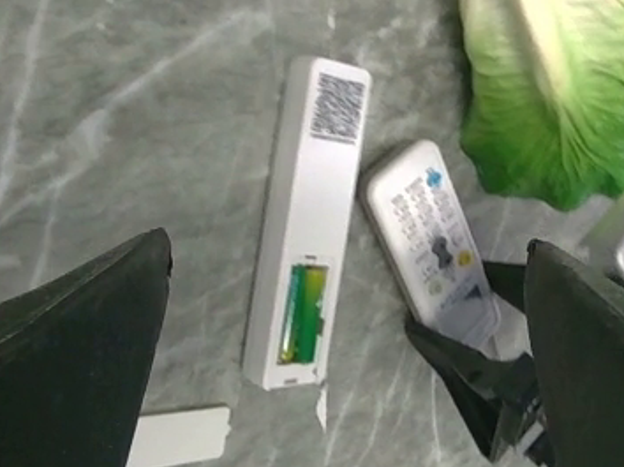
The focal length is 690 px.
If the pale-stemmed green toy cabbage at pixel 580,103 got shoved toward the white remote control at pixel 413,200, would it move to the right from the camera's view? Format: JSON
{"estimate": "no"}

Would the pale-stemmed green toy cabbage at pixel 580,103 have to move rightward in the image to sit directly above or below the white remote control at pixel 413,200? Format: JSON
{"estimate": "no"}

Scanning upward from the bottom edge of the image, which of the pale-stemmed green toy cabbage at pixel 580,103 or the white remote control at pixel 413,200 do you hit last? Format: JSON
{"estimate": "the pale-stemmed green toy cabbage"}

